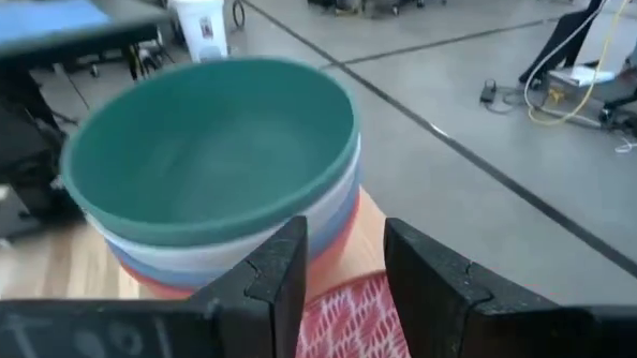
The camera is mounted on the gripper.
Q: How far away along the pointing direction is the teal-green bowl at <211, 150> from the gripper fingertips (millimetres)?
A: 142mm forward.
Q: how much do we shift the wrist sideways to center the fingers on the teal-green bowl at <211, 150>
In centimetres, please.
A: It's 8.5cm to the left.
